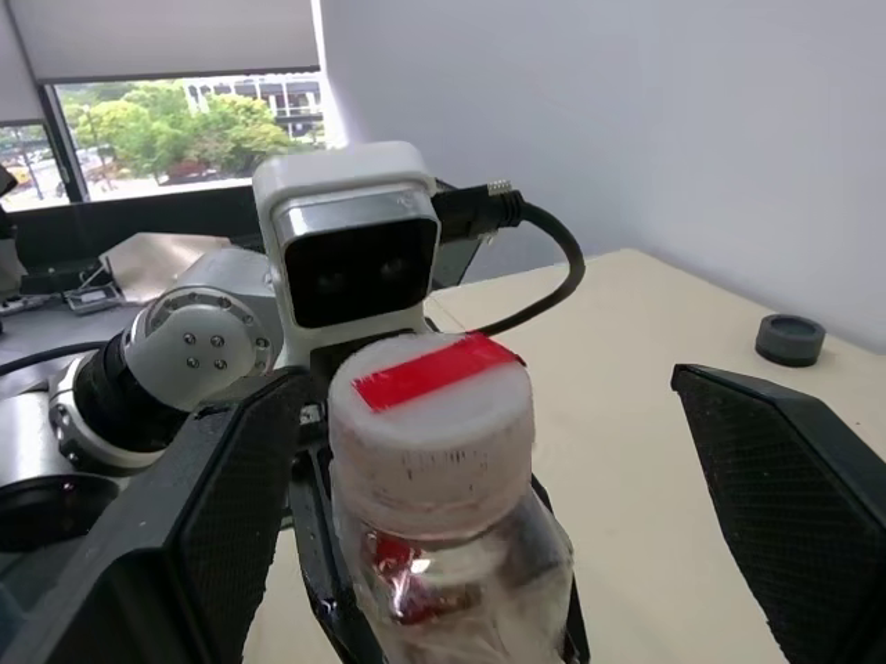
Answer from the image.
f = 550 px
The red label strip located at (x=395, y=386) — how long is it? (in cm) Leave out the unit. 2.8
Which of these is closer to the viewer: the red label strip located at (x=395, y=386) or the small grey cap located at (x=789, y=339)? red label strip
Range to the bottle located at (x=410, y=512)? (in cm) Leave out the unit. 9.3
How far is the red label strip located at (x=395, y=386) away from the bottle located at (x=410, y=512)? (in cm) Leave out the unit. 2.2
